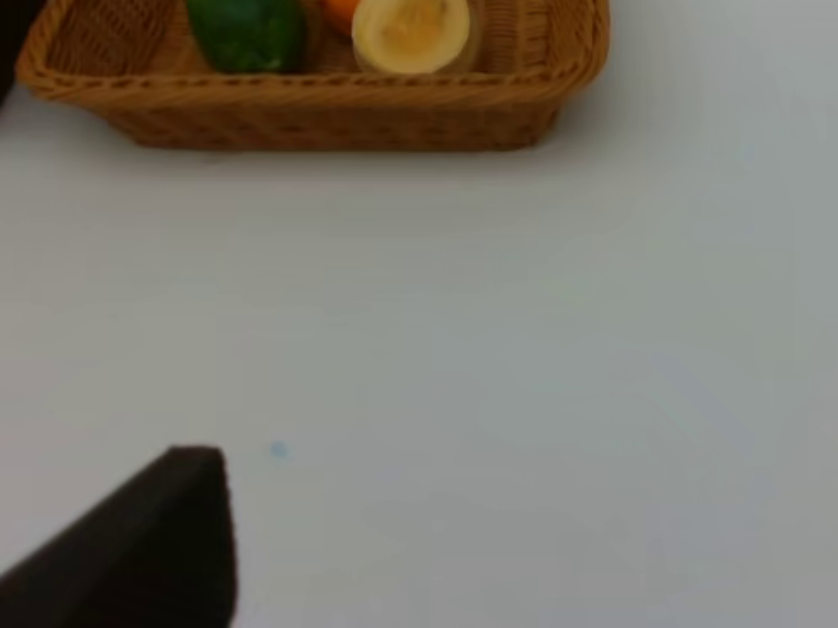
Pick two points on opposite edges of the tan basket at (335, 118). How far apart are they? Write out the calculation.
Physical span: about 28.5 cm
Edges: (41, 16), (609, 16)
Span in pixels = 609 - 41 = 568 px
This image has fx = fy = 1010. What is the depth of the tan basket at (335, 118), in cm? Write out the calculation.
Distance = focal length * physical span / span in pixels = 1010 * 28.5 / 568 = 50.7 cm
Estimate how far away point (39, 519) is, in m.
0.392
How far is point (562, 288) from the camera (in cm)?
46.4
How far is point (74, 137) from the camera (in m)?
0.553
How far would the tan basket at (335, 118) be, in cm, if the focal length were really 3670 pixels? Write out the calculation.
Distance = focal length * physical span / span in pixels = 3670 * 28.5 / 568 = 184.1 cm
